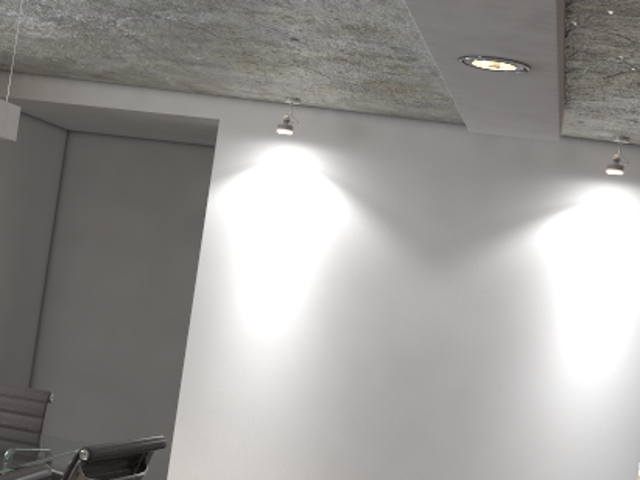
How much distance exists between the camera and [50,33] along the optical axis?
5511 mm

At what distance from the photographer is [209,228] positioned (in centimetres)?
668

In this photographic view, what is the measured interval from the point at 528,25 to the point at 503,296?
3.13 meters

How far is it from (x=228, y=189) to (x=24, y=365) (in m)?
2.16

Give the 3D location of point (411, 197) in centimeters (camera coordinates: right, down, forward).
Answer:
(43, -20, 652)

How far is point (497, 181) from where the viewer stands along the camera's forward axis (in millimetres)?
6453

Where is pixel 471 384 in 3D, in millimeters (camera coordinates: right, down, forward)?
(701, 669, 6423)

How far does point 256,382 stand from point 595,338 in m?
1.60

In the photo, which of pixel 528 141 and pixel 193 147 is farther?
pixel 193 147

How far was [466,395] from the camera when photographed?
21.1 feet

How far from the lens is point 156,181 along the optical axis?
26.8 feet

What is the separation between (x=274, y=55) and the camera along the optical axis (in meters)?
5.27

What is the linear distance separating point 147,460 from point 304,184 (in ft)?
9.80

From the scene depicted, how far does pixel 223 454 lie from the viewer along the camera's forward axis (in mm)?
6604

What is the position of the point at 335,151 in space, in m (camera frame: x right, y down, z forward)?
(0.07, -0.42, 6.60)

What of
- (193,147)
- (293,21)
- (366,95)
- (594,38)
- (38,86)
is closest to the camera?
(594,38)

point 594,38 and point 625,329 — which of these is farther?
point 625,329

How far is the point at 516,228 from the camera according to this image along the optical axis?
6428 mm

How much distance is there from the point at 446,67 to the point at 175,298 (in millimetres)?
4195

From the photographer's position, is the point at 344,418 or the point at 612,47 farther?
the point at 344,418

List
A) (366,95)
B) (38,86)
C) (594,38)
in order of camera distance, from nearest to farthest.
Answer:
(594,38)
(366,95)
(38,86)

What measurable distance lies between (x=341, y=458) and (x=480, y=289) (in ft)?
3.38

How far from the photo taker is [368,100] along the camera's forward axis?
616 cm
